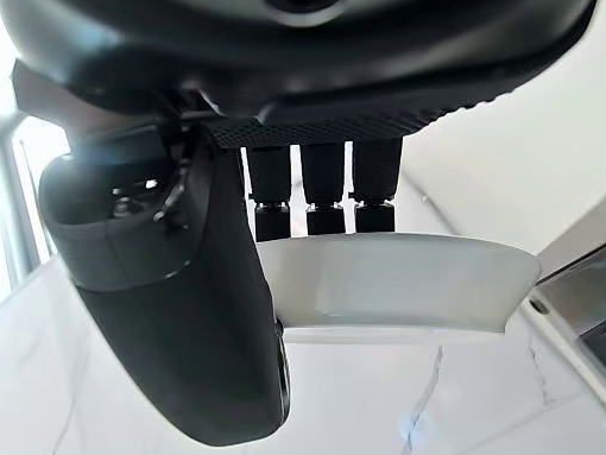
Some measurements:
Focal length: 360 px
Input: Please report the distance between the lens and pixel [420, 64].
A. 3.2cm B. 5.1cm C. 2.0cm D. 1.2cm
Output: B. 5.1cm
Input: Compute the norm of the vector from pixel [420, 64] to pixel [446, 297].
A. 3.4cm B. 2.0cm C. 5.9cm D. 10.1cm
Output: D. 10.1cm
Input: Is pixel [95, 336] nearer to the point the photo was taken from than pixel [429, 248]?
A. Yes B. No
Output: B. No
